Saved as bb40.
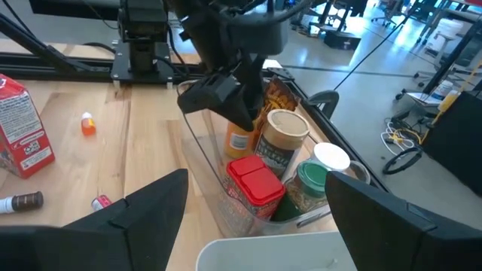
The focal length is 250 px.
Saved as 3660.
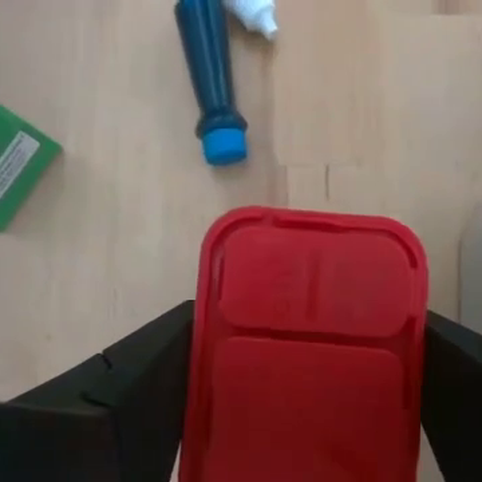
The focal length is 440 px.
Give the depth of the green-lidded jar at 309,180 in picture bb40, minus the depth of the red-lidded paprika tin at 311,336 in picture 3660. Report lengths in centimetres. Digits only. 16.6
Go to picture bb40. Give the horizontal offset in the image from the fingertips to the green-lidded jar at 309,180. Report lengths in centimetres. 6.2 to the right
